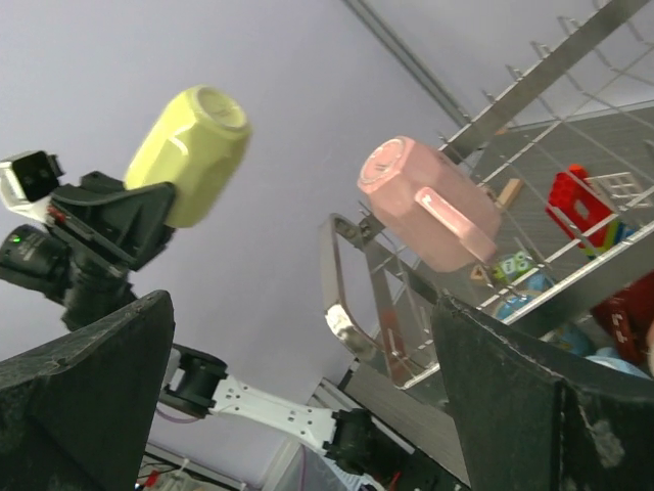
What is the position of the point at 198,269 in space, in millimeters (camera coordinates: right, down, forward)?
(-259, 49, 882)

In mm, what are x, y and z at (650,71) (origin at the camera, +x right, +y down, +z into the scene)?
(542, -292, 757)

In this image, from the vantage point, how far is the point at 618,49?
755mm

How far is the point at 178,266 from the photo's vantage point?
86.2cm

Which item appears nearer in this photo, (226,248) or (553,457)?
(553,457)

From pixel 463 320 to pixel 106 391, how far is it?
9.2cm

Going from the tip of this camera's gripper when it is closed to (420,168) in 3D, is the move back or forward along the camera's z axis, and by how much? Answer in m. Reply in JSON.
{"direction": "forward", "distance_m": 0.201}

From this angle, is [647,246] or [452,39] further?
[452,39]

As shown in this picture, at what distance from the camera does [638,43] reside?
0.73 metres

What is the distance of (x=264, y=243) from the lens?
94.1 cm

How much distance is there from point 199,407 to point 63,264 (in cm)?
33.6

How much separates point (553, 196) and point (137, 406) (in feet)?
2.02

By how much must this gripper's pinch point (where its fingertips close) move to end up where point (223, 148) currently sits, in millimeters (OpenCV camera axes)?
(-76, -99, 211)

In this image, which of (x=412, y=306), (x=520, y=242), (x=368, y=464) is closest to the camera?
(x=412, y=306)

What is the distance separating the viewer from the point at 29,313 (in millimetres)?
740

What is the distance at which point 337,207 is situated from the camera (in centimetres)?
101.6

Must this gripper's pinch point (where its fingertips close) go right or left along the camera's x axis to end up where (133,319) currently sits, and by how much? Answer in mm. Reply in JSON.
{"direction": "left", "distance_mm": 43}

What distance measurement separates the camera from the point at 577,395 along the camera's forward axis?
0.233 ft

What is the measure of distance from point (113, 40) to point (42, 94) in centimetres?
15.6

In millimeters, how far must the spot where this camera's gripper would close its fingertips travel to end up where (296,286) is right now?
844

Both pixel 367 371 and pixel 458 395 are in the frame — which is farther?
pixel 367 371

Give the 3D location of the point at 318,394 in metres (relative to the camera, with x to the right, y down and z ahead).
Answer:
(-0.021, 0.344, 1.018)

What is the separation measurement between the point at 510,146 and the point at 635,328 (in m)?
0.62

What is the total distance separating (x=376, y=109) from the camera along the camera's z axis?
1.03 metres

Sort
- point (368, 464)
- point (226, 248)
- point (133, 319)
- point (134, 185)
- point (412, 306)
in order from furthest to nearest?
point (226, 248) → point (368, 464) → point (412, 306) → point (134, 185) → point (133, 319)

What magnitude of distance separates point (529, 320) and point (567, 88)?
773 millimetres

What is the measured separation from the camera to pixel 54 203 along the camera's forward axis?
1.275ft
